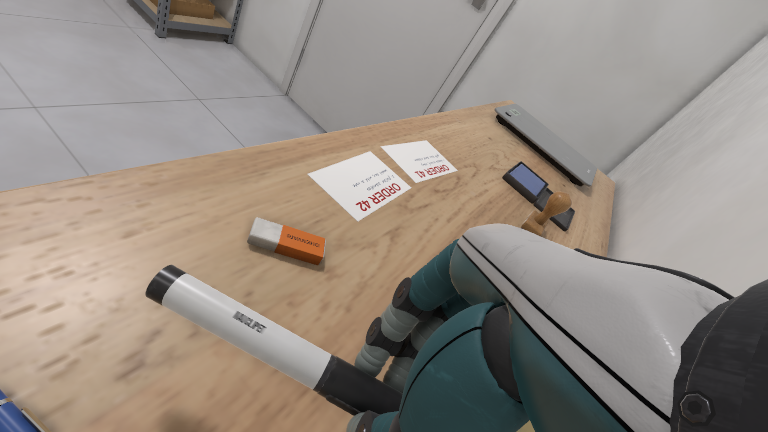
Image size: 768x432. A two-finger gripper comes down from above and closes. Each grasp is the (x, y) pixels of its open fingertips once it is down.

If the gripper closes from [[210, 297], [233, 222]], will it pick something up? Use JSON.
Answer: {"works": false, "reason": "misses"}

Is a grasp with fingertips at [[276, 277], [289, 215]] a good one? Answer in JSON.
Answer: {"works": true}

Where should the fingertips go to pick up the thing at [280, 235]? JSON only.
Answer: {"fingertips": [[260, 211], [322, 284]]}

